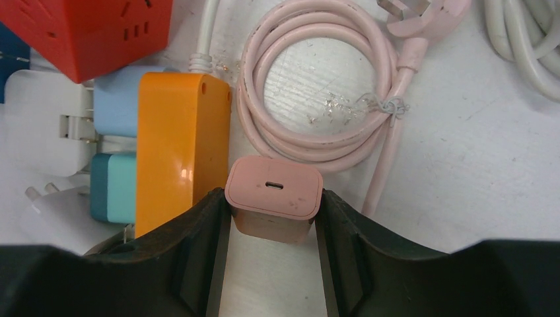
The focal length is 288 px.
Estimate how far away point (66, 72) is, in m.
0.139
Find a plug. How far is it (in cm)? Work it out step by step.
Location: (273, 196)
Endpoints: (224, 189), (319, 209)
Size in pixels = √((319 - 224)² + (209 - 189)²) = 97 px
Real size ≈ 4.2 cm
Depth = focal length × real size / size in pixels = 288 × 4.2 / 97 = 12.5 cm
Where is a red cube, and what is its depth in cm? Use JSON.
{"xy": [86, 32], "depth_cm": 12.4}
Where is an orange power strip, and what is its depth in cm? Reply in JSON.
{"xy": [180, 149], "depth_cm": 13.4}
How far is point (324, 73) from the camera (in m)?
0.170
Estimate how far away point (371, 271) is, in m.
0.061
